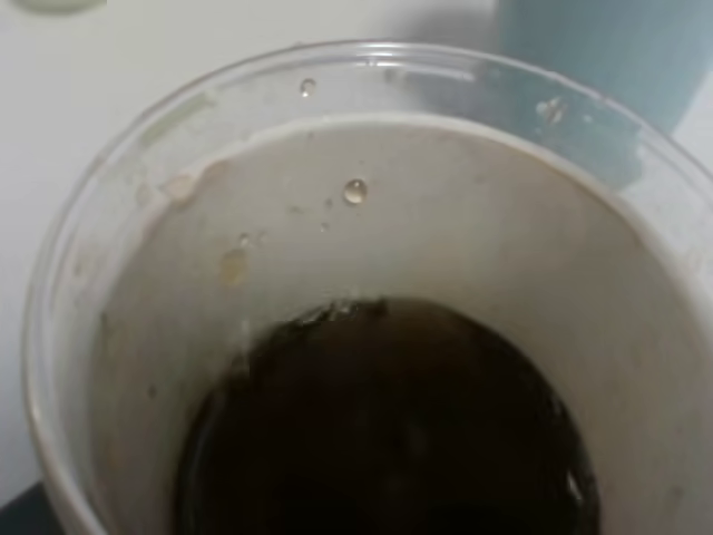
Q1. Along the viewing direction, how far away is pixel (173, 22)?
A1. 25.0 centimeters

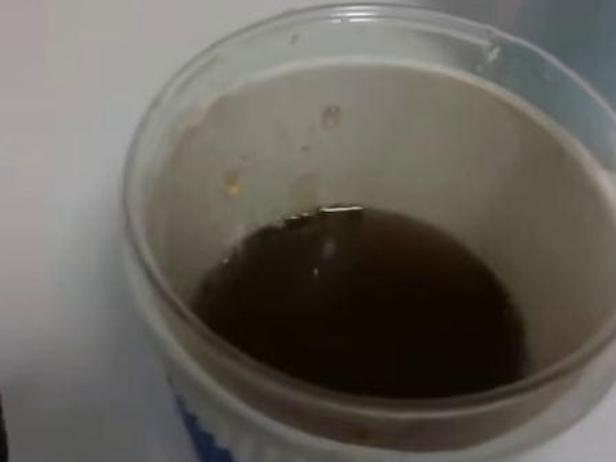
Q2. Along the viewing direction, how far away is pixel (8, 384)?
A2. 17.7 centimeters

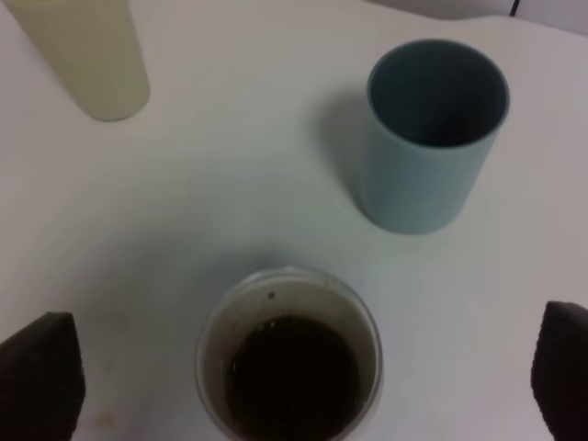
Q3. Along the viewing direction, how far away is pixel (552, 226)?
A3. 32.5 centimeters

